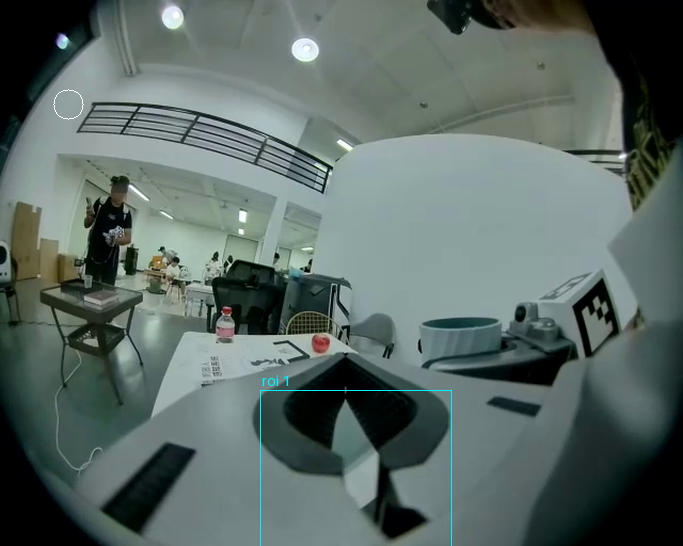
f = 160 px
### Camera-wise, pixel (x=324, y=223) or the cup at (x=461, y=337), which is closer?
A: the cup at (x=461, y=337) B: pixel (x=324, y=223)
A

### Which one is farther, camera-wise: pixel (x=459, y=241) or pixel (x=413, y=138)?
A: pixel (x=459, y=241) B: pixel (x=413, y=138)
B

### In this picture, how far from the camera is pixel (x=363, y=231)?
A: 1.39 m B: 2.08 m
B

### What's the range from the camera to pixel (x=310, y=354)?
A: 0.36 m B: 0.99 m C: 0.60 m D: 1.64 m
C

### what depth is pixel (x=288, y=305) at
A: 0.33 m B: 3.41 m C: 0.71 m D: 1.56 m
D

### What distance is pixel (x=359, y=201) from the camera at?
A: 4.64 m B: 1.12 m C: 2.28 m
C

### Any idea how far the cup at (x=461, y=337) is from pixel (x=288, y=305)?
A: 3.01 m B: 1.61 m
B

